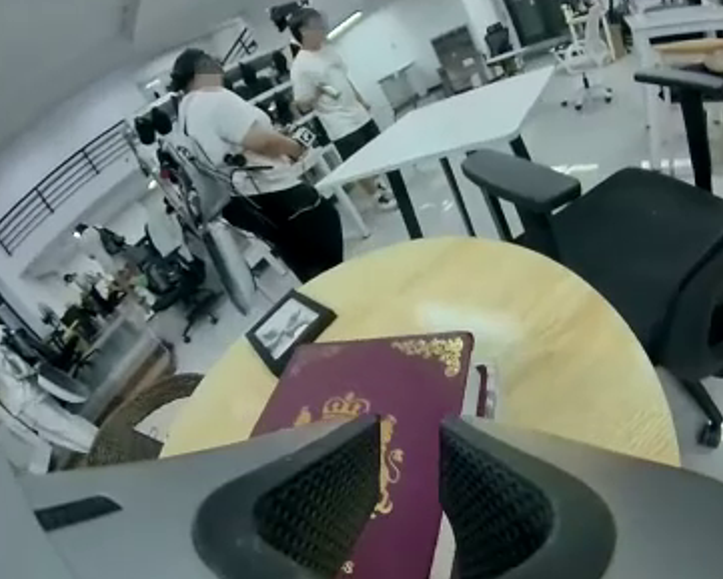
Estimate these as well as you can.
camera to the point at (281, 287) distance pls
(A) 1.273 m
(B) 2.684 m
(B) 2.684 m
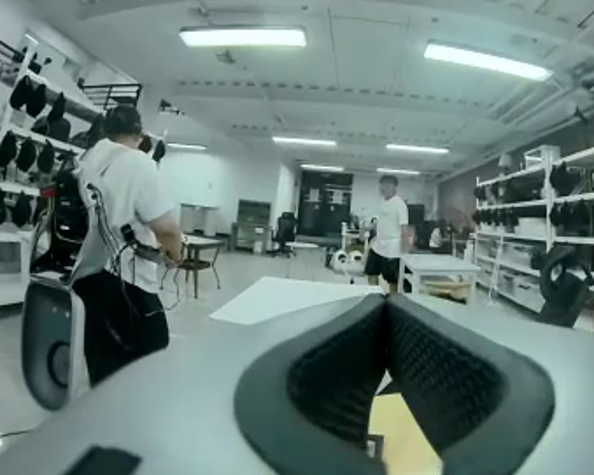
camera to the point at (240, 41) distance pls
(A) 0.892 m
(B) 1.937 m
(B) 1.937 m
